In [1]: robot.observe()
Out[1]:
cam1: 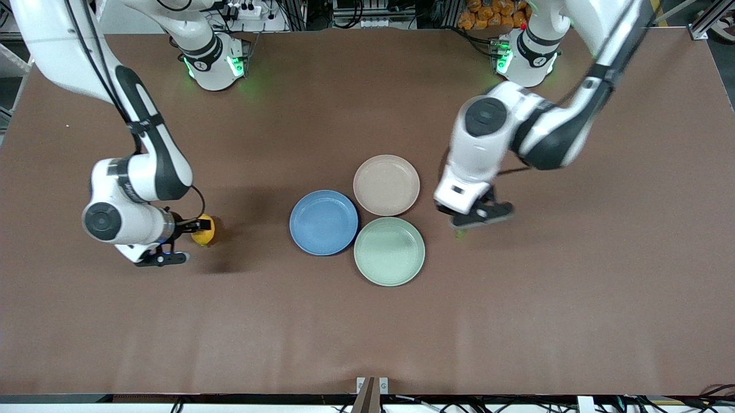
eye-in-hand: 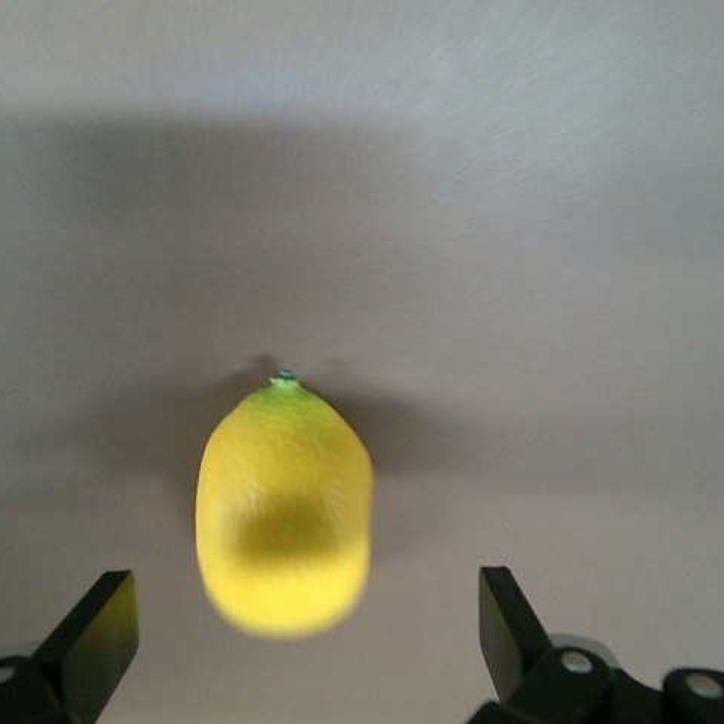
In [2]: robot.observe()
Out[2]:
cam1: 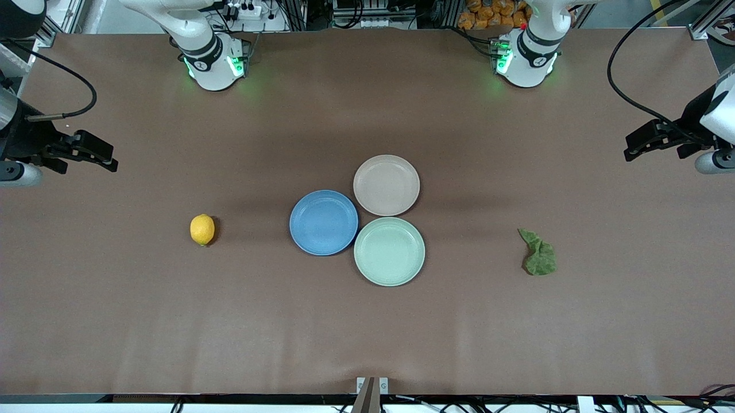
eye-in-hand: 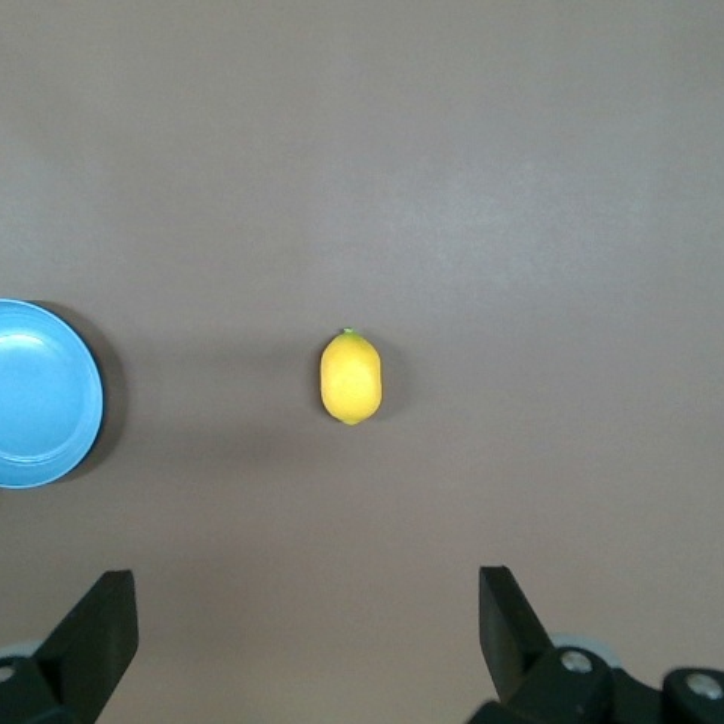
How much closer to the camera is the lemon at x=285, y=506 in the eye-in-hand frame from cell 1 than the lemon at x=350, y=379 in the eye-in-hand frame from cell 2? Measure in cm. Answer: 36 centimetres
